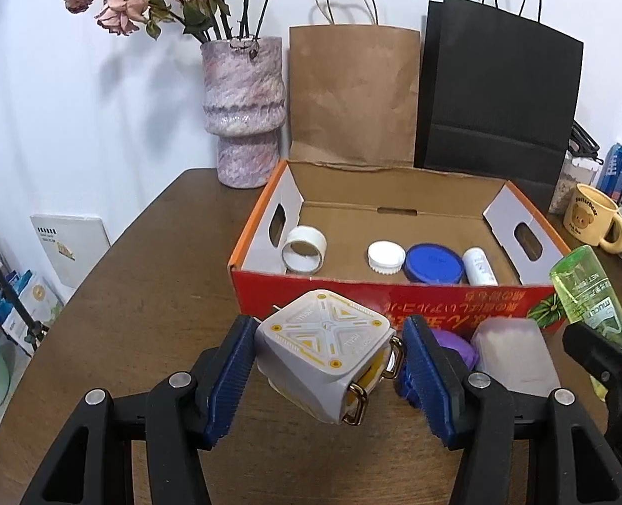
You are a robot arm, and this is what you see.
Operator: Please tell me the depth of the white-and-yellow plastic cube seen at <326, 358> as seen from the camera. (in m) A rough figure will do.
Robot: 0.10
Operator: I'd like to know the distance between the surface at <300, 470> and the white-and-yellow plastic cube seen at <326, 358>. (in m) A rough figure will do.
Robot: 0.13
Operator: depth of the surface at <300, 470>
(in m) A rough figure will do.
Robot: 0.17
Operator: What's the z-distance of the surface at <348, 383> from the camera? (in m) A rough figure will do.
Robot: 0.09
